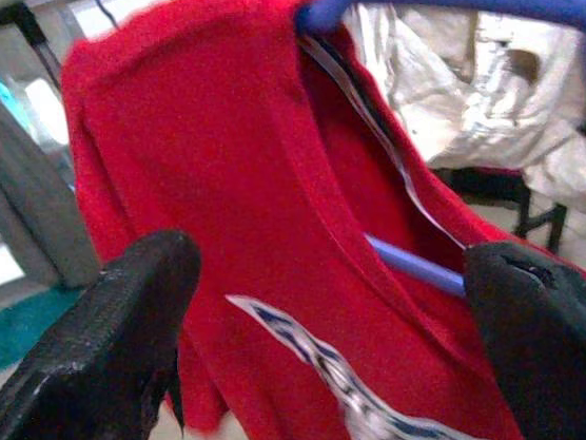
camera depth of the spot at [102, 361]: 6.0 cm.
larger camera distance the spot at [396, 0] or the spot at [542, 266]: The spot at [396, 0].
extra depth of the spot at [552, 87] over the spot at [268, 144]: 47.6 cm.
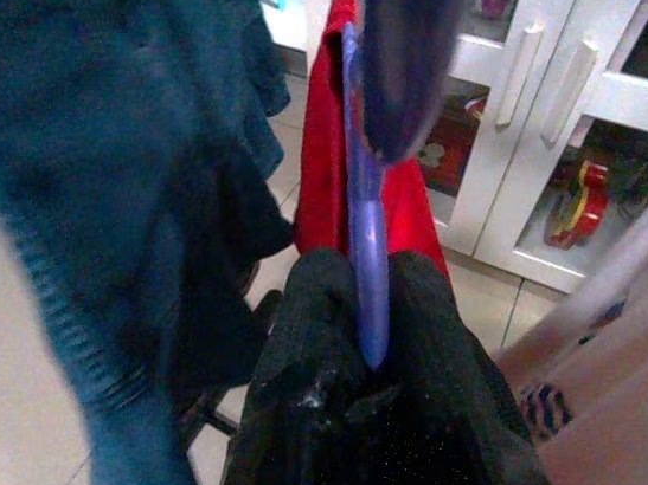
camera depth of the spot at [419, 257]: 8.7 cm.
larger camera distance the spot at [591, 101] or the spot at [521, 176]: The spot at [521, 176].
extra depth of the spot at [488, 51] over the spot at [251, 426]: 58.6 cm.
